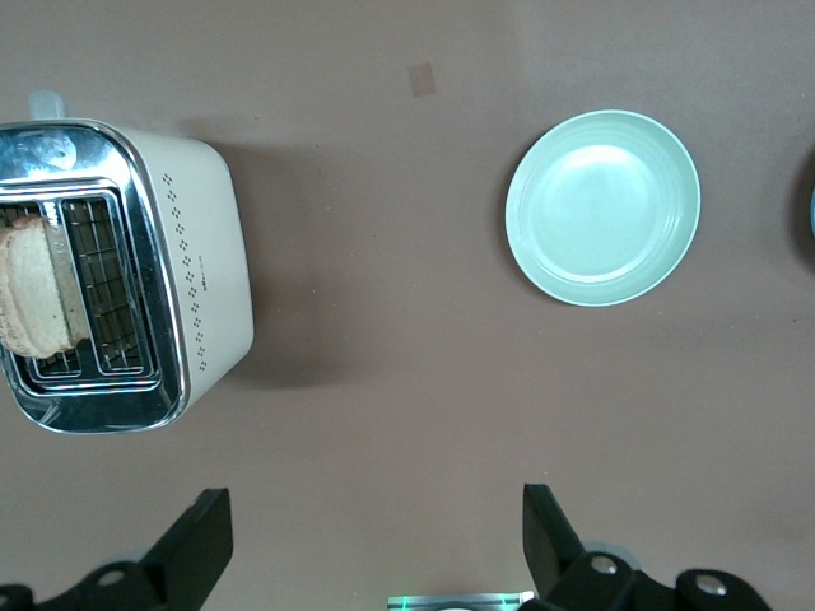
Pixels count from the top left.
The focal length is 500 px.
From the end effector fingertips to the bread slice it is 328 millimeters.
